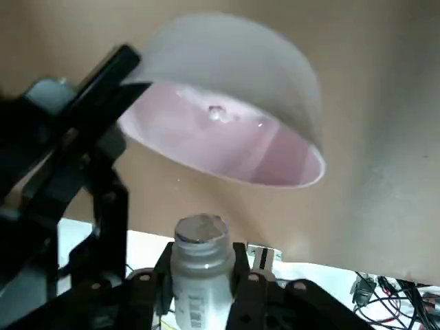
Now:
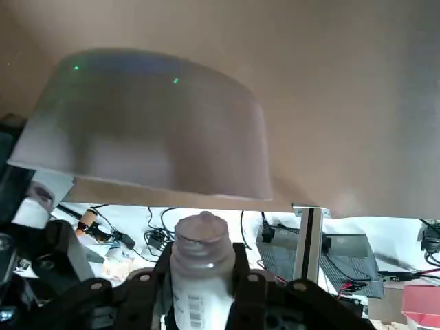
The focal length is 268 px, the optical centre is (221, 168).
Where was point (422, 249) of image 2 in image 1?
[353, 301]
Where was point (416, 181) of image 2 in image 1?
[359, 235]
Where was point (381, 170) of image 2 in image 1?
[333, 219]
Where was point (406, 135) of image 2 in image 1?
[359, 192]
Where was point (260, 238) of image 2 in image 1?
hidden
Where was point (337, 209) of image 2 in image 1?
[288, 251]
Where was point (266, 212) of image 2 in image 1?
hidden
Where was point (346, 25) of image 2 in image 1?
[331, 90]
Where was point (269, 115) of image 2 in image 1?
hidden
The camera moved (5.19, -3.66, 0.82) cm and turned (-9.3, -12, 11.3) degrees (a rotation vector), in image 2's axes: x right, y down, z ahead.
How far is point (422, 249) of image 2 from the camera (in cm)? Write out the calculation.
Same point in image 1: (353, 301)
Lens distortion: small
With the camera's turn undone = (353, 301) rotated by (9.3, 12, -11.3) degrees = (443, 230)
Disparity in x = 443 − 422 = 21 px
Pixels from centre = 443 − 221 = 222 px
Depth = (focal length × move right − pixels from centre × move ahead) / disparity = (268 × 5.19 − 222 × 0.82) / 21 = (1390.92 − 182.04) / 21 = 1208.88 / 21 = 57.6 cm
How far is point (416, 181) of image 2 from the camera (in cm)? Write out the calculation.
Same point in image 1: (359, 235)
Lens distortion: small
With the camera's turn undone = (359, 235) rotated by (9.3, 12, -11.3) degrees = (444, 159)
Disparity in x = 444 − 416 = 28 px
Pixels from centre = 444 − 221 = 223 px
Depth = (focal length × move right − pixels from centre × move ahead) / disparity = (268 × 5.19 − 223 × 0.82) / 28 = (1390.92 − 182.86) / 28 = 1208.06 / 28 = 43.1 cm
